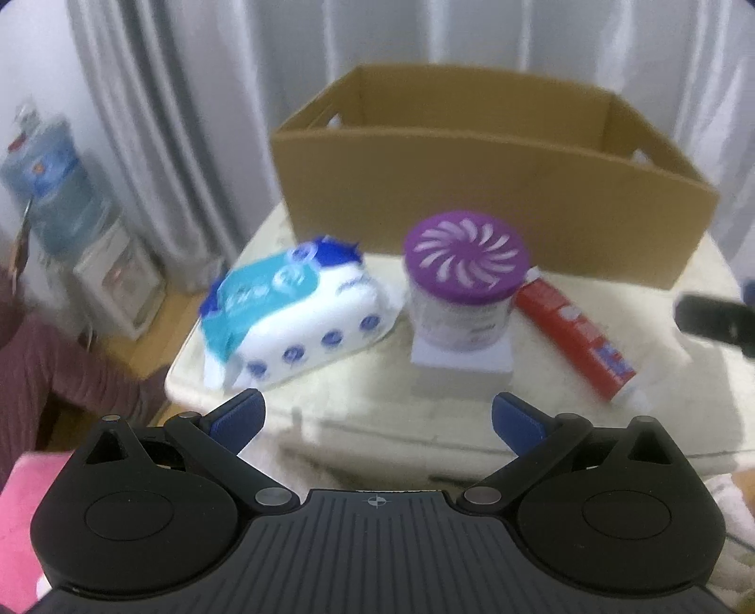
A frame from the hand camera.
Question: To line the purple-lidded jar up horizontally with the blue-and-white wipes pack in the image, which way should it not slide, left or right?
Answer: Right

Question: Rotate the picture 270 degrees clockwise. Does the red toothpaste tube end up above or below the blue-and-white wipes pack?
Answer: Above

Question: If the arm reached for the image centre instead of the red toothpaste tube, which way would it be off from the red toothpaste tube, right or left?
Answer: Left

